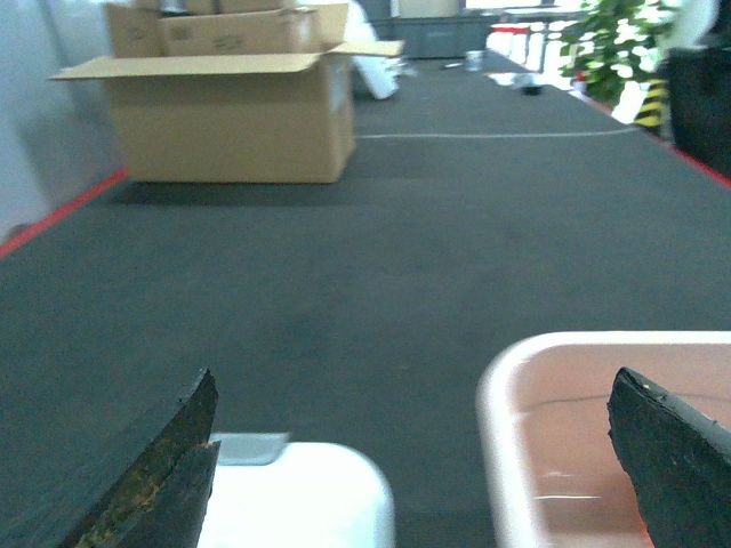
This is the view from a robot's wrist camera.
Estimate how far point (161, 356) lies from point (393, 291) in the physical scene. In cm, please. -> 29 centimeters or so.
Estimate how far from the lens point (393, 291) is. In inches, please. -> Roughly 25 inches.
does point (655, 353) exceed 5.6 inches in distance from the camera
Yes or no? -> yes
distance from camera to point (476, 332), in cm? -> It's roughly 54 centimeters from the lens.
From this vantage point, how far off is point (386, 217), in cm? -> Maybe 82 centimeters.
